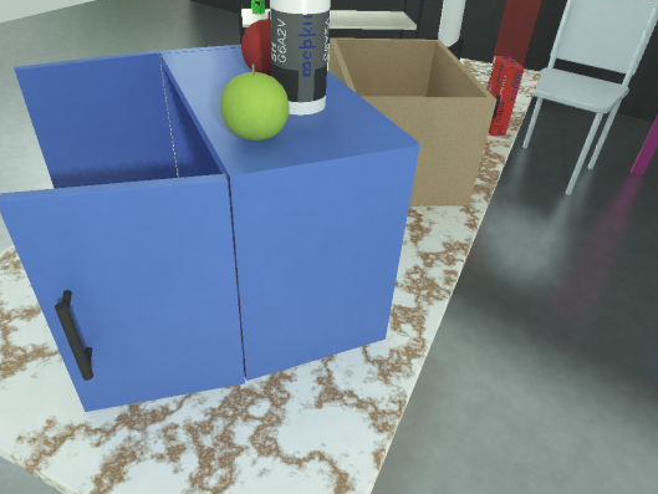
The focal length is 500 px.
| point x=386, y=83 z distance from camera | 1.2 meters. |
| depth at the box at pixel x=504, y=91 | 1.3 meters. |
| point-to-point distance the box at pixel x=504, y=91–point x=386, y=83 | 0.3 meters. |
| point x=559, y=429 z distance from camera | 1.5 meters. |
